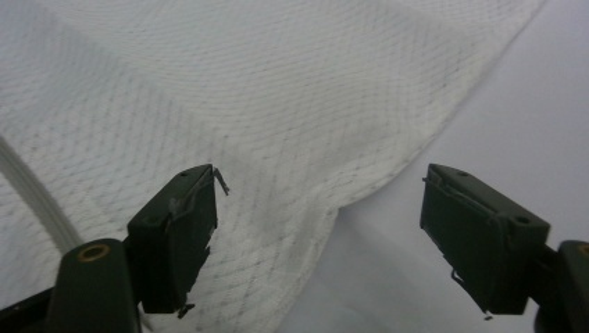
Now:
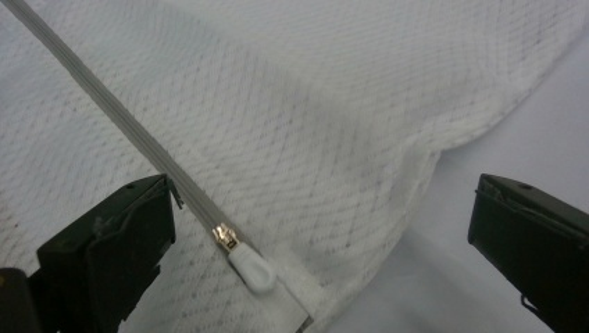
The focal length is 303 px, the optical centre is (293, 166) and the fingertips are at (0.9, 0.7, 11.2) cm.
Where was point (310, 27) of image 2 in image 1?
[231, 58]
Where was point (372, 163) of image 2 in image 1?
[275, 217]
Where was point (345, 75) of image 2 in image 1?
[255, 117]
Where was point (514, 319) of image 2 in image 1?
out of view
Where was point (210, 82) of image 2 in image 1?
[110, 121]
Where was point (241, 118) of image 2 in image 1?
[143, 163]
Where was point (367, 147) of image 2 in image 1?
[270, 200]
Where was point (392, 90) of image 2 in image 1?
[298, 139]
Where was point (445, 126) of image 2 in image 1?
[349, 177]
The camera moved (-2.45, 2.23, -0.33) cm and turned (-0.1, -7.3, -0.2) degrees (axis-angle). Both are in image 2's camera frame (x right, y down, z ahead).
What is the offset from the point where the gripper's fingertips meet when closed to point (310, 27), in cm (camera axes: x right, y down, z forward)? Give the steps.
In image 1: (231, 58)
Lens distortion: small
With the camera's turn undone = (231, 58) rotated by (0.1, 7.3, 0.2) degrees = (271, 59)
Shift in x = 271 - 310 = -39 px
Pixels from centre = 271 - 293 = -22 px
Depth = (focal length × move right - pixels from centre × move ahead) / shift = (303 × (-2.45) - (-22) × (-0.33)) / (-39) = (-742.35 - 7.26) / (-39) = -749.61 / (-39) = 19.2 cm
Right of the camera = (x - centre x) × depth / focal length = (310 - 293) × 19.2 / 303 = 1.1 cm
Down from the camera = (y - centre y) × depth / focal length = (27 - 166) × 19.2 / 303 = -8.8 cm
Offset = (right, down, depth) - fingertips = (1.1, -8.8, 19.2) - (0.9, 0.7, 11.2) = (0.2, -9.5, 8.0) cm
Between the fingers? no
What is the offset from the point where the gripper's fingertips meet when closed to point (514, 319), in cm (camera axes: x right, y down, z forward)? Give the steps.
In image 1: out of view, so can't triangulate
Depth ≈ 11.8 cm
Right of the camera ≈ 8.7 cm
Down from the camera ≈ 6.1 cm
Offset = (right, down, depth) - fingertips = (8.7, 6.1, 11.8) - (0.9, 0.7, 11.2) = (7.8, 5.4, 0.6) cm
Between the fingers? no
